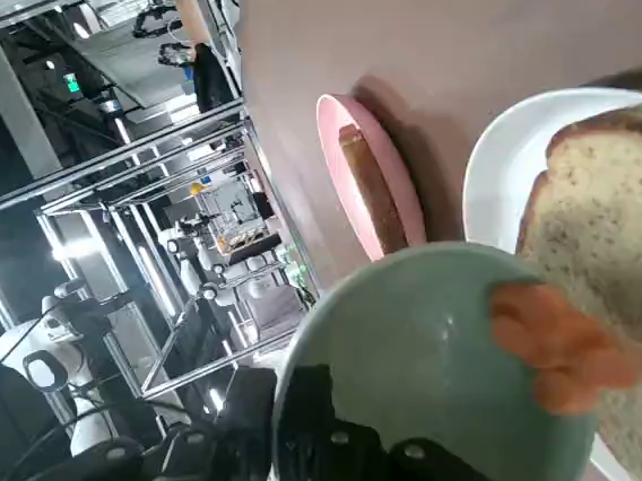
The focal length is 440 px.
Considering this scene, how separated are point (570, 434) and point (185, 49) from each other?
2894mm

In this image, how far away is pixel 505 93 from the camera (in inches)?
7.79

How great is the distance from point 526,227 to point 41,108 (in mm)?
6364

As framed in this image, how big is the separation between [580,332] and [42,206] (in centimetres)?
274.7

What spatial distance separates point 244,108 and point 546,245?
5.445 feet

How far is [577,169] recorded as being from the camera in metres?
0.142

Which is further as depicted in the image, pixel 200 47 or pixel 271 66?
pixel 200 47

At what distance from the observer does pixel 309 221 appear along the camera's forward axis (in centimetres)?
121.6

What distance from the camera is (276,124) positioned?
1.007 m

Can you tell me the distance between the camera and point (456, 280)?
157mm

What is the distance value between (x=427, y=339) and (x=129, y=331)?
12.086 ft

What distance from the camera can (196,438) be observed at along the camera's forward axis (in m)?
0.100

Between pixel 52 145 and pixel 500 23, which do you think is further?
pixel 52 145

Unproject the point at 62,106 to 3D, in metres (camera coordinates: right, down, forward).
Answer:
(-3.307, -1.715, 5.517)

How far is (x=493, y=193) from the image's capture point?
21.7cm

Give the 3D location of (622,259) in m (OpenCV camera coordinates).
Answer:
(0.096, 0.006, 0.140)

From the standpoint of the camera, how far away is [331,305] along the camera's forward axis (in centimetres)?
13.8

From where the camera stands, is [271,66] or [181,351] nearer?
[271,66]

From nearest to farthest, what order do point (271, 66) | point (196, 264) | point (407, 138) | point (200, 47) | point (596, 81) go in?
point (596, 81)
point (407, 138)
point (271, 66)
point (200, 47)
point (196, 264)

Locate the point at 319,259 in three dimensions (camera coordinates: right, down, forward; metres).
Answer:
(-0.006, 0.061, 1.400)

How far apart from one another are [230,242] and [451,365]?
15.033ft

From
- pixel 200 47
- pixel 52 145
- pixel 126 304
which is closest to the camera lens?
pixel 126 304

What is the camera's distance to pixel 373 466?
0.097 meters
